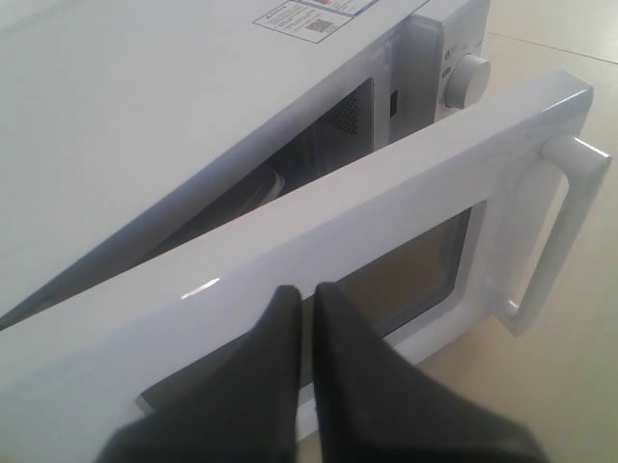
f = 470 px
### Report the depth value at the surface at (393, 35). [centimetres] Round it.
35 centimetres

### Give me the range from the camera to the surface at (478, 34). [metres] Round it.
0.39 metres

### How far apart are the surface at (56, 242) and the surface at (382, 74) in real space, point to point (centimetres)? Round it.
25 centimetres

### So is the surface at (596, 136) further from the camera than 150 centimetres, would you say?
no

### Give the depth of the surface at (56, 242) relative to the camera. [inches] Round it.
9 inches

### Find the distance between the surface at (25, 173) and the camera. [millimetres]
269 millimetres

